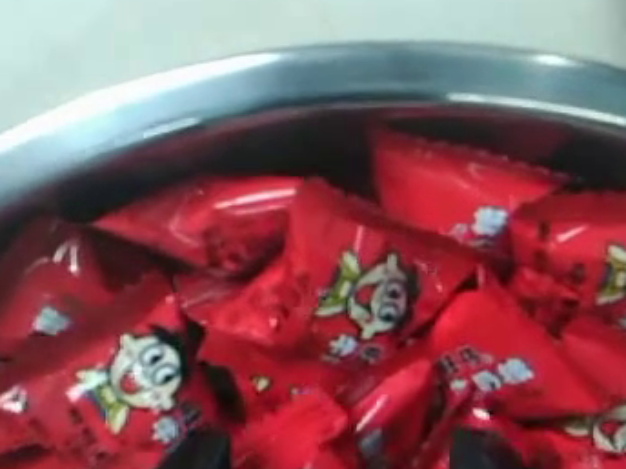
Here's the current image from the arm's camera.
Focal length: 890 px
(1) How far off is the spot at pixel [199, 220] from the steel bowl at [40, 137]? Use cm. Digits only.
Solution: 2.4
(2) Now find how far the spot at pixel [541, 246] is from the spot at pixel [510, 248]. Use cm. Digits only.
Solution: 0.4
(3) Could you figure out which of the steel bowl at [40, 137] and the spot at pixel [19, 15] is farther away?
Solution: spot at pixel [19, 15]
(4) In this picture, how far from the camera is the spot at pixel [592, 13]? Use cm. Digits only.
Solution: 14.7
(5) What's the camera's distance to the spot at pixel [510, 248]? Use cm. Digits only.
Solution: 12.9
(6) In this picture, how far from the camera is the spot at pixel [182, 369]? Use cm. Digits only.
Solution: 13.4
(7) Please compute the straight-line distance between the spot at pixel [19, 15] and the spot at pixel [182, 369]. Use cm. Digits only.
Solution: 6.7
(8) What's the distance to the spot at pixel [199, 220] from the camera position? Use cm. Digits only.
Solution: 12.8
